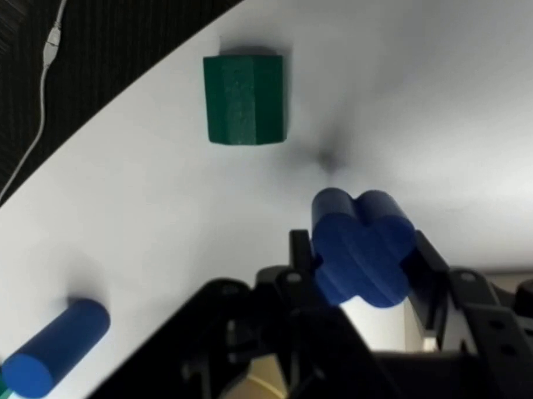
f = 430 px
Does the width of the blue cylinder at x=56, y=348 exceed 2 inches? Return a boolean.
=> false
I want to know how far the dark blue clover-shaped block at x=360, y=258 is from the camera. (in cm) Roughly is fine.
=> 15 centimeters from the camera.
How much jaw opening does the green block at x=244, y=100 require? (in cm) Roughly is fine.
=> It's about 4 centimeters across.
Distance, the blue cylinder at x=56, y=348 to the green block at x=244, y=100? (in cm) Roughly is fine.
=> 17 centimeters
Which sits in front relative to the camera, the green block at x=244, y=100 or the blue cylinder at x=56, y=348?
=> I'd say the green block.
